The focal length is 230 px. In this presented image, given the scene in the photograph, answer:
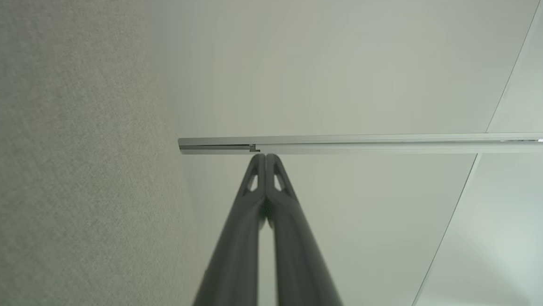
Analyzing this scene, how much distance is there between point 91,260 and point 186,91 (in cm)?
55.3

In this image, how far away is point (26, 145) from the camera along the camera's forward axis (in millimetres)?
147

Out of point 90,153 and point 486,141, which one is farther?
point 486,141

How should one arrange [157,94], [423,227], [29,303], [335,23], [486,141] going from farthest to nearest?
[423,227]
[486,141]
[335,23]
[157,94]
[29,303]

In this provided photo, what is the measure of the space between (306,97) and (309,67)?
0.290 ft

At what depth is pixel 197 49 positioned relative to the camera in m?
0.617

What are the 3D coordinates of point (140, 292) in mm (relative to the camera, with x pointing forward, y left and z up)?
(275, 157, -167)

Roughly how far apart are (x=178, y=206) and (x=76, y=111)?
24.9cm

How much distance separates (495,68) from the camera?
64.8 cm

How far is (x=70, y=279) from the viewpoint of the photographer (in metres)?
0.181

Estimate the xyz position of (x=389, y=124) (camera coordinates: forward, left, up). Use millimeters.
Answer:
(732, -379, 94)

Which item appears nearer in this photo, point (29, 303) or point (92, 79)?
point (29, 303)

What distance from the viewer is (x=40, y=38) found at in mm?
154

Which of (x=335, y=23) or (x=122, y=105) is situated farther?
(x=335, y=23)

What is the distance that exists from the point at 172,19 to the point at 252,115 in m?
0.335

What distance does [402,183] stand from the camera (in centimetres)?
84.7

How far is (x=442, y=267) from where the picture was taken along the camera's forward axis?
106.4 cm

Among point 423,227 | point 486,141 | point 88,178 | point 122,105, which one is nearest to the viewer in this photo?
point 88,178

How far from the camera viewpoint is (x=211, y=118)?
2.335ft

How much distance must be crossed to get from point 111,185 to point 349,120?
65.6 cm

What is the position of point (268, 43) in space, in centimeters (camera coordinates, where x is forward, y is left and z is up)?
(61.5, 0.7, 29.9)

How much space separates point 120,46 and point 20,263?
22.0 centimetres

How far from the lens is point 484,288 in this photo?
3.766 ft
